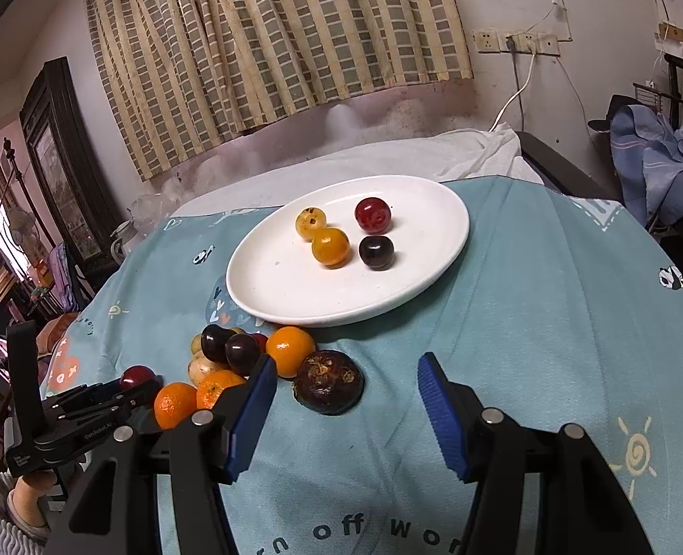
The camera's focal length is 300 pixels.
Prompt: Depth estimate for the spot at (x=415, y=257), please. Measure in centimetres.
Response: 27.2 cm

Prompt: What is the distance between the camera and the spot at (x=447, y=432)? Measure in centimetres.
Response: 7.6 cm

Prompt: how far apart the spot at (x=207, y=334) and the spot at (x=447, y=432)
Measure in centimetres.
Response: 19.4 cm

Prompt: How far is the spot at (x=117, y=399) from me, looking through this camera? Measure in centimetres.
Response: 17.6 cm

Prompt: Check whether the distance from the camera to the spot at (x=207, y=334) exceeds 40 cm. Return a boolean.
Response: False

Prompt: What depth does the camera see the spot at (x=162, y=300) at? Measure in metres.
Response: 0.369 m

